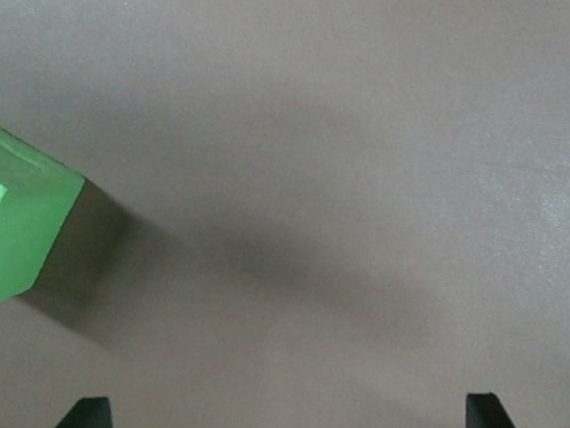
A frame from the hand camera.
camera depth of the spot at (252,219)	27 centimeters.
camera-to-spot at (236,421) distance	28 centimeters.
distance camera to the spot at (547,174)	25 centimeters.
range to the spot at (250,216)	27 centimeters.
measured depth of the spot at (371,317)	26 centimeters.
